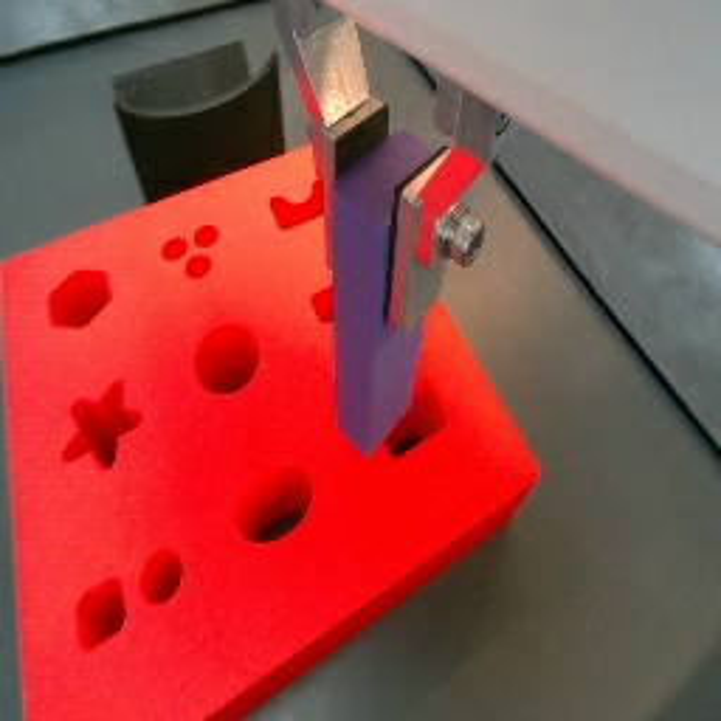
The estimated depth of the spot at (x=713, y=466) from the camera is 271 millimeters.
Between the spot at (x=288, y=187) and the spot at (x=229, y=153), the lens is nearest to the spot at (x=288, y=187).
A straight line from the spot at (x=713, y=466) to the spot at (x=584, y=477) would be 84 millimeters long.
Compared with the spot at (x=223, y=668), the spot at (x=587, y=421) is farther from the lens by 110 millimeters.
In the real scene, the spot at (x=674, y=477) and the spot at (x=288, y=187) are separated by 280 millimeters, point to point.
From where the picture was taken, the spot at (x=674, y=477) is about 267 millimeters away.
